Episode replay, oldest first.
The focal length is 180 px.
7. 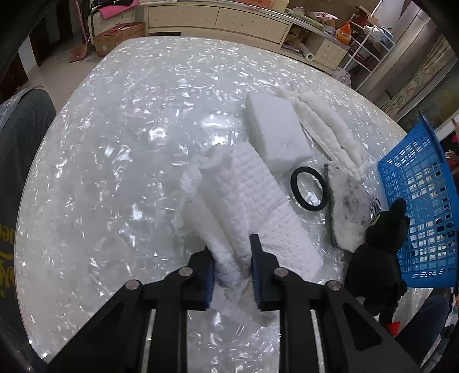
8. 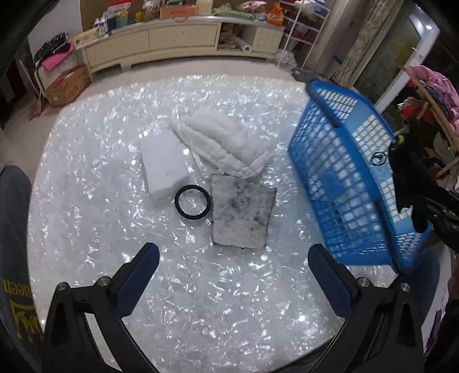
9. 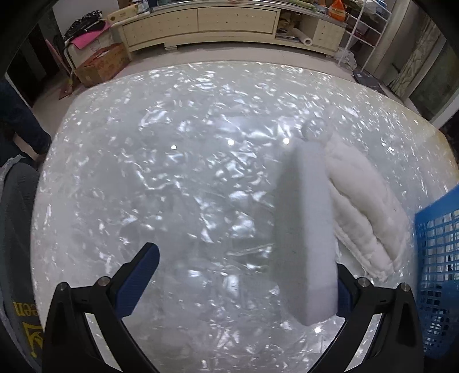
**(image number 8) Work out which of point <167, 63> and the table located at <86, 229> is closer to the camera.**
The table located at <86, 229>.

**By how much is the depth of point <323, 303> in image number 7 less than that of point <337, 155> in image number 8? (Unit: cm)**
11.2 centimetres.

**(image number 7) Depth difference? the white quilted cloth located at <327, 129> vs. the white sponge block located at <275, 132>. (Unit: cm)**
Around 2.7 centimetres.

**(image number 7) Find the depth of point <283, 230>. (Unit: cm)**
Around 12.3 centimetres.

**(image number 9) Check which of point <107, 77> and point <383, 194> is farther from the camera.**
Point <107, 77>.

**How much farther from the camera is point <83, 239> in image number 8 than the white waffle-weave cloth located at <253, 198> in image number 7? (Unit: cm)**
5.5 centimetres.

